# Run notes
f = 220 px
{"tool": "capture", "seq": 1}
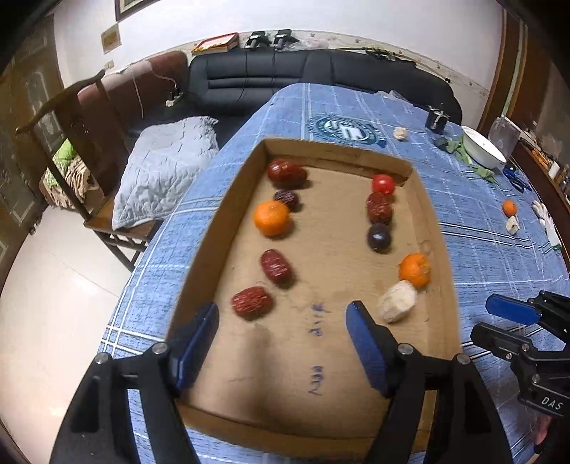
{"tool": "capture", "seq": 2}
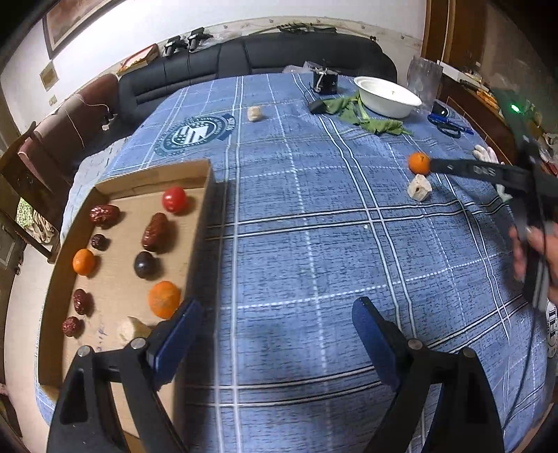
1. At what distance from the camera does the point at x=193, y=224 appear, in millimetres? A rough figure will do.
214 mm.
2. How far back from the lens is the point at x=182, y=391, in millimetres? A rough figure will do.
123 mm.
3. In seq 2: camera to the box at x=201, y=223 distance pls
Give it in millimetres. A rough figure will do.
182 mm.
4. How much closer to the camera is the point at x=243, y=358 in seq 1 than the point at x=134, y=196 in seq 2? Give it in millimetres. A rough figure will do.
106 mm.
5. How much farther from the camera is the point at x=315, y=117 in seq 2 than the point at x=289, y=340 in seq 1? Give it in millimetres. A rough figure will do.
173 mm.
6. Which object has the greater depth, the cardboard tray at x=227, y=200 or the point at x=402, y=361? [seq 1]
The cardboard tray at x=227, y=200.
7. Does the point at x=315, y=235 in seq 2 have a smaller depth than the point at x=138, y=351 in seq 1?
No.
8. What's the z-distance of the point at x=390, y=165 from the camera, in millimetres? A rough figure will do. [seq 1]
239 mm.
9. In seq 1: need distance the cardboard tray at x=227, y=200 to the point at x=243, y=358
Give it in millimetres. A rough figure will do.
133 mm.
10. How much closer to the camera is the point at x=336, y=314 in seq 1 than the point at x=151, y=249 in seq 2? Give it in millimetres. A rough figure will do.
26 mm.
